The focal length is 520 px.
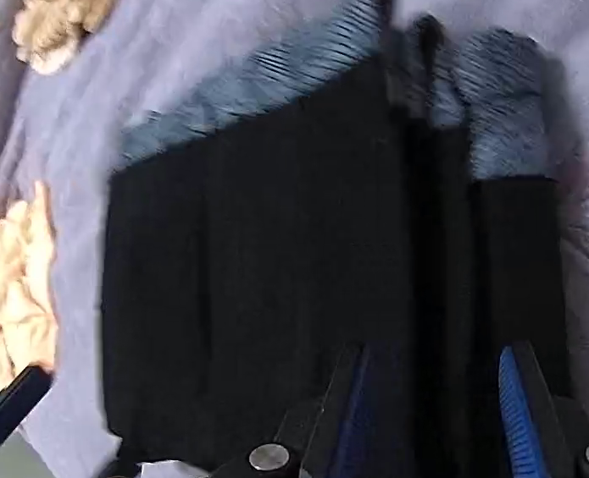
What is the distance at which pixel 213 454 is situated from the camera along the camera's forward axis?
0.233m

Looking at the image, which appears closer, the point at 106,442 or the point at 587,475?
the point at 587,475

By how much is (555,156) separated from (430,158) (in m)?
0.052

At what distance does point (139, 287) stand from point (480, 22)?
0.713ft

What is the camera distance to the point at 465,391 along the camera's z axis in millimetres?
149

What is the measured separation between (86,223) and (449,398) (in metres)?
0.472

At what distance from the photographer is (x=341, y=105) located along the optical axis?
17.1cm

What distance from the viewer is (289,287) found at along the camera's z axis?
189 millimetres

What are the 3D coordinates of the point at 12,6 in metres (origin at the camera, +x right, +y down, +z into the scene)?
(-0.519, -0.380, 0.745)

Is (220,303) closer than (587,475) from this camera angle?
No

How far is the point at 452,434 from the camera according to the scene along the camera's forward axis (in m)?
0.148

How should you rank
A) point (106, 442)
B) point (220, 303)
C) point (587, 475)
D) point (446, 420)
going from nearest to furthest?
point (587, 475) < point (446, 420) < point (220, 303) < point (106, 442)

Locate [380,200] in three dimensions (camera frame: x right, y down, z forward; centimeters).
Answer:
(2.7, -1.2, 16.0)

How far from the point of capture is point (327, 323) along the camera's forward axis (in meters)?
0.174

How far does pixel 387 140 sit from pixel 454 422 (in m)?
0.091

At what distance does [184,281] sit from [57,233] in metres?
0.452

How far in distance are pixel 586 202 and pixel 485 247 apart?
0.046m

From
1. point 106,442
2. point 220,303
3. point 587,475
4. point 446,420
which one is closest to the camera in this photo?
point 587,475

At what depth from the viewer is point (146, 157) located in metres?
0.276

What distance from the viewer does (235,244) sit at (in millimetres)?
213

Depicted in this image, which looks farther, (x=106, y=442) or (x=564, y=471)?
(x=106, y=442)

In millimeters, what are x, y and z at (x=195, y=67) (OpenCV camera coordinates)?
(-69, -110, 326)

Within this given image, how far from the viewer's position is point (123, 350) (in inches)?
11.95
